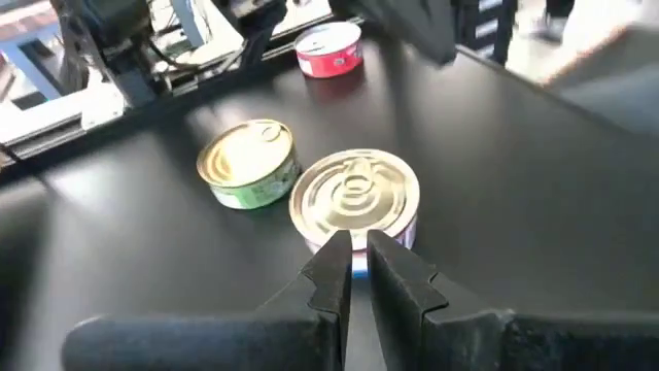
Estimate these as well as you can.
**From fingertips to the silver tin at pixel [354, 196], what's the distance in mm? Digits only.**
80

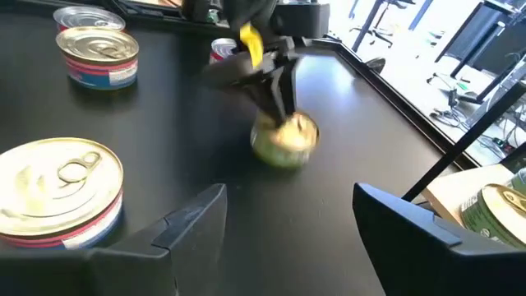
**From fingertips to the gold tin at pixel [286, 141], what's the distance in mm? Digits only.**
203

